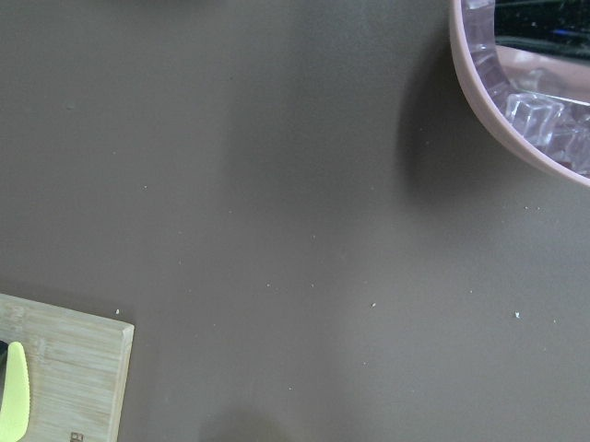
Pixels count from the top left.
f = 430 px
Seen from the camera, the spot at (x=463, y=289) lies at a depth of 30 centimeters.
The spot at (x=149, y=75) is at a depth of 32 centimeters.
The segment joining the spot at (x=149, y=75) and the spot at (x=301, y=229) has a length of 16 centimeters.
